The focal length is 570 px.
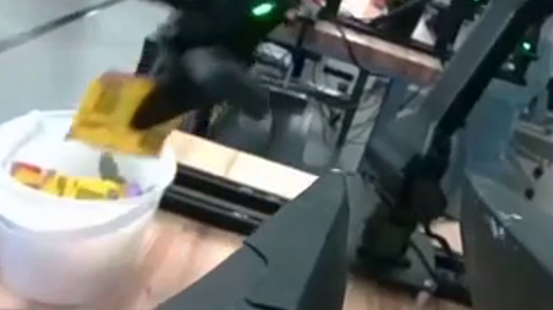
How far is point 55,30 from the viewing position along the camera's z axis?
11.026 feet

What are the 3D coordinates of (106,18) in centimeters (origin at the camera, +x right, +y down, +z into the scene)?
(-106.3, -87.4, 373.5)

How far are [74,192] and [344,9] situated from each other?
141.8 cm

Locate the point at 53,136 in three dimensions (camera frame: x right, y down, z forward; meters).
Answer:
(-0.201, -0.019, 0.557)

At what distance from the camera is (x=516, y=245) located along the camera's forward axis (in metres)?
0.075

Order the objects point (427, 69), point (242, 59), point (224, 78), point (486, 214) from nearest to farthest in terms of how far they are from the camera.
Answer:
point (486, 214), point (224, 78), point (242, 59), point (427, 69)

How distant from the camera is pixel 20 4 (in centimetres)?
354.1

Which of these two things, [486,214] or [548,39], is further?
[548,39]

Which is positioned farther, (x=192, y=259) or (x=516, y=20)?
(x=192, y=259)

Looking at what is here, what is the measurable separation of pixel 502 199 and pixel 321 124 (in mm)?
2814

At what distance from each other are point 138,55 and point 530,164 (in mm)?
2418

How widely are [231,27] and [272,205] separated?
321mm

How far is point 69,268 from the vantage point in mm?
489

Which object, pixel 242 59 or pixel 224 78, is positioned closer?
pixel 224 78

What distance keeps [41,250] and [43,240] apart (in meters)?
0.013

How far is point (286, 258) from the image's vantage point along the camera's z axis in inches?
2.84

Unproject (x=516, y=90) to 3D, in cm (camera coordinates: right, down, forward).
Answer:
(75.0, -19.8, 168.7)

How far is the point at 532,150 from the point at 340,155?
161.2 centimetres

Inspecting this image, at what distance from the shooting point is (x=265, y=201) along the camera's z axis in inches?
27.51

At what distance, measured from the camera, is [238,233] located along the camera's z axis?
0.661 metres

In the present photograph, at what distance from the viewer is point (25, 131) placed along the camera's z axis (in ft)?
1.730

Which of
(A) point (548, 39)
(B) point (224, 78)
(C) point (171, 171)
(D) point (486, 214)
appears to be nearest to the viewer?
(D) point (486, 214)

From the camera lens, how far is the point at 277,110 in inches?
111.65
